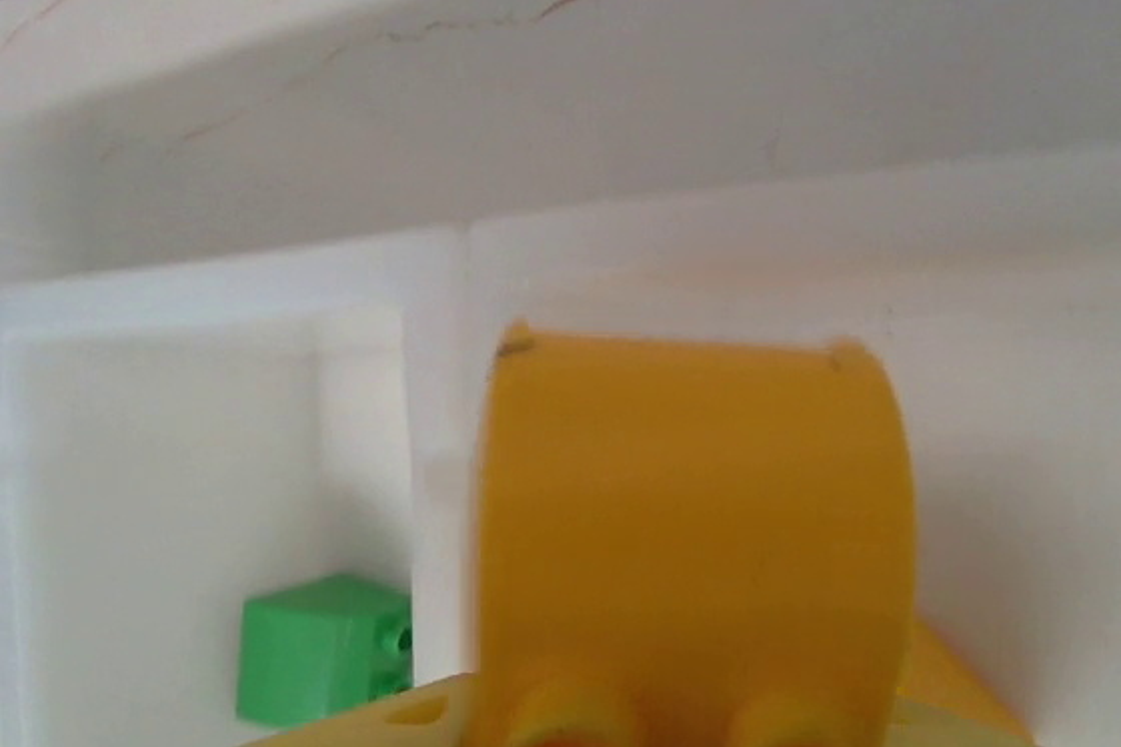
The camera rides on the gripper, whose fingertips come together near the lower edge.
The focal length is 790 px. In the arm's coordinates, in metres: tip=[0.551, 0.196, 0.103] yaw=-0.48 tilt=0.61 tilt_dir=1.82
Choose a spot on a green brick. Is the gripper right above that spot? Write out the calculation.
Green brick: pixel (327, 645)
Spot straight below the gripper: (648, 711)
Offset right in the picture ≈ -0.106 m
Offset up in the picture ≈ -0.020 m, after correcting for the viewing angle (in raw pixels, the point is above the landing spot)
Picture right, in the arm's axes = (cos(yaw), sin(yaw)) = (cos(-0.48), sin(-0.48)) = (0.887, -0.462)
Picture up, in the arm's axes = (-sin(yaw), cos(yaw)) = (0.462, 0.887)
Move = offset right × picture right + offset up × picture up = -0.106 × (0.887, -0.462) + (-0.020) × (0.462, 0.887) = (-0.103, 0.031) m
Target = tip + move = (0.551, 0.196) + (-0.103, 0.031) = (0.448, 0.227) m
Length of the move = √((-0.103)² + 0.031²) = 0.108 m
Lined up (within 0.02 m)? 0.108 ≥ 0.02, so no
